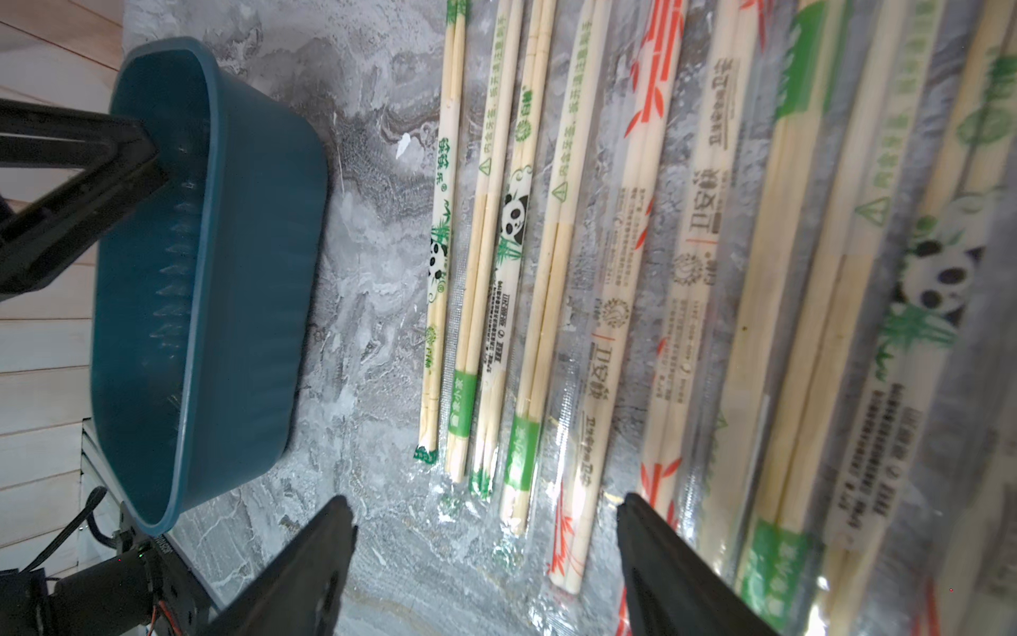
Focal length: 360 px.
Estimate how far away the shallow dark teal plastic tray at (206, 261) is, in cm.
16.3
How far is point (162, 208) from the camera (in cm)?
25.5
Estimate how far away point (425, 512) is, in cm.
17.7
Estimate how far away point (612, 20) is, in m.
0.127
